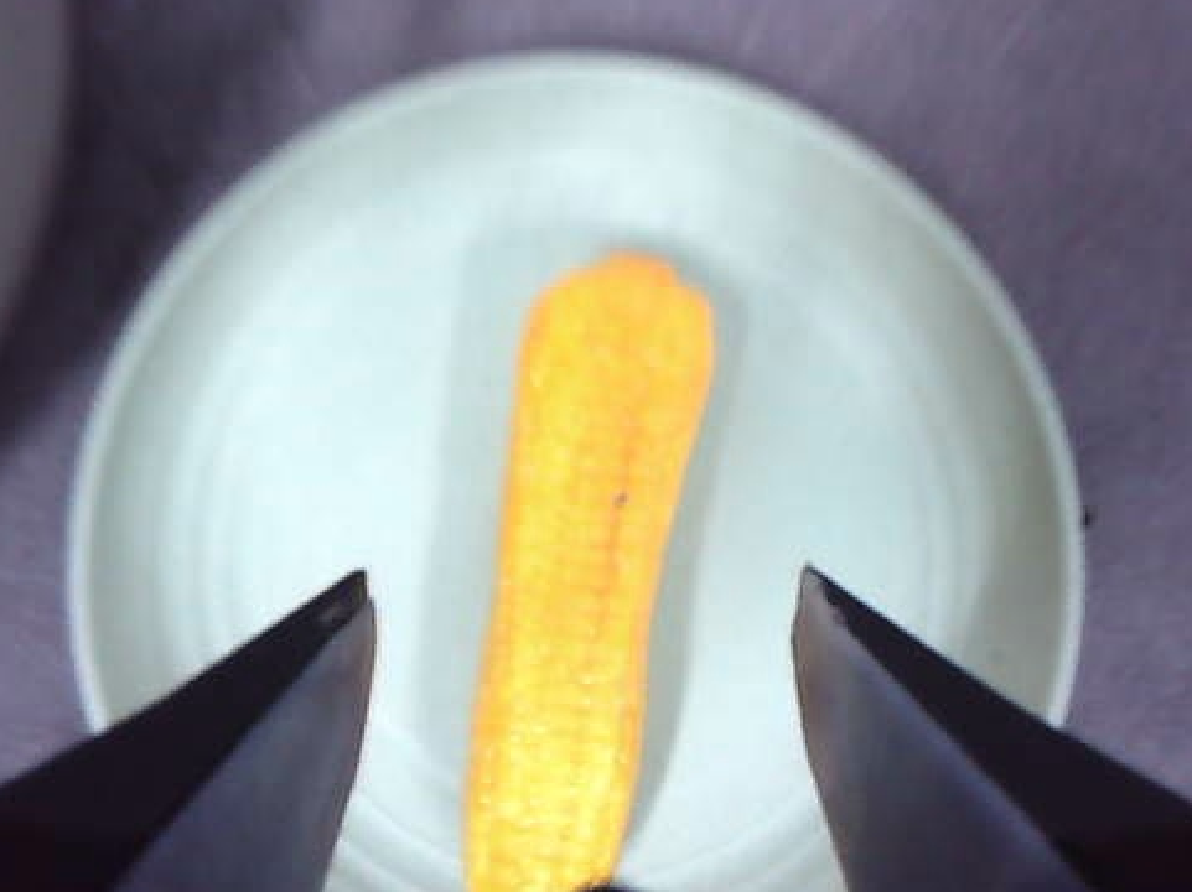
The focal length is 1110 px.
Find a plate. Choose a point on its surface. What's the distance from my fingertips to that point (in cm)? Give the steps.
Where the fingertips would meet: pixel (589, 599), depth ≈ 13.4 cm
Plate: pixel (868, 365), depth ≈ 24.7 cm
Forward = object depth - fingertip depth = 24.7 - 13.4 = 11.3 cm
Right of the fingertips ≈ 6.2 cm
Down from the fingertips ≈ -3.0 cm
Total distance = √(forward² + right² + down²) = √(11.3² + 6.2² + (-3.0)²) = 13.2 cm
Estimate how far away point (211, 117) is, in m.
0.262
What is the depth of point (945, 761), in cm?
9.1
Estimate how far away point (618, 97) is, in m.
0.238
